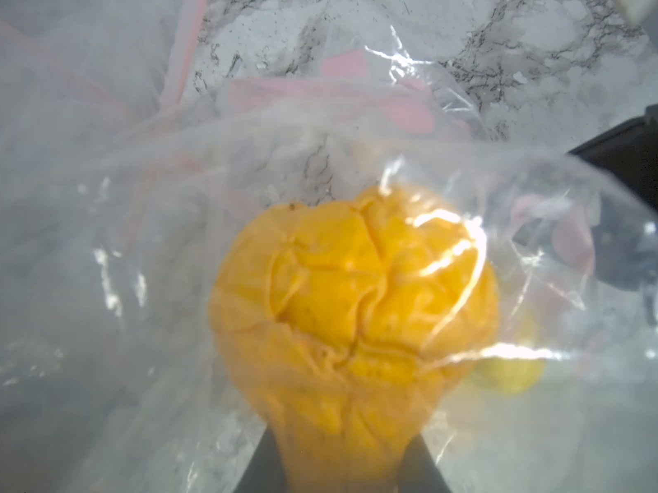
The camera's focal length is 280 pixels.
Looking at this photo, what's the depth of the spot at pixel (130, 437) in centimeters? 13.0 cm
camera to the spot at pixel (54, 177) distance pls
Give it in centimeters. 14.1 cm
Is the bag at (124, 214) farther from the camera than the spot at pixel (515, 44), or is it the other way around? The spot at pixel (515, 44)
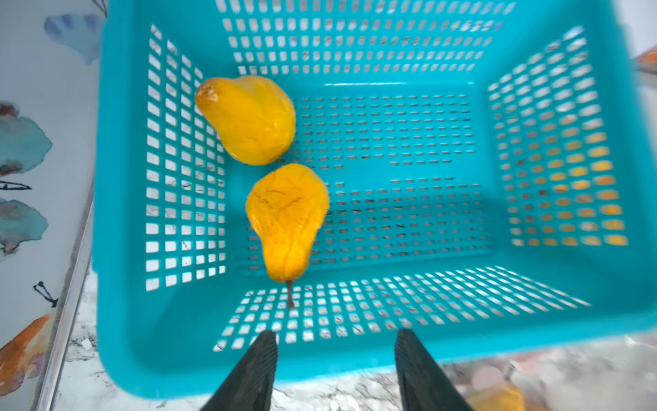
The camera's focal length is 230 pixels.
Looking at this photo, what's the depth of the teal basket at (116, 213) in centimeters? 12.2 cm
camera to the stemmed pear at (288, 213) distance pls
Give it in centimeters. 17.7 cm
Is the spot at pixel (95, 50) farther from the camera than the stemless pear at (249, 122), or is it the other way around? The spot at pixel (95, 50)
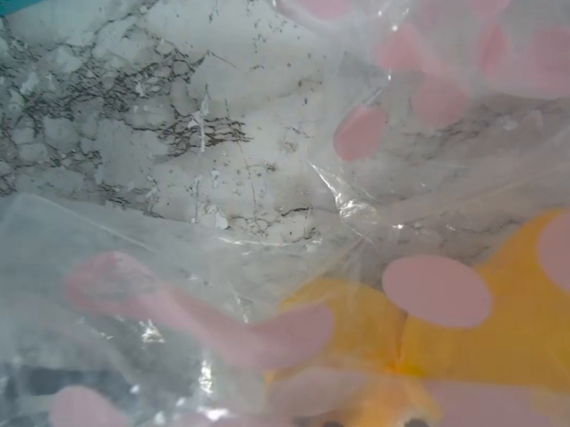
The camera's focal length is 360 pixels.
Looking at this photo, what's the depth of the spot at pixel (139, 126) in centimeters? 26.4 cm
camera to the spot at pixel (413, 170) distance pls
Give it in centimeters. 16.7 cm
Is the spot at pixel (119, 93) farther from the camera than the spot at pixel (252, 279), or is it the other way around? The spot at pixel (119, 93)
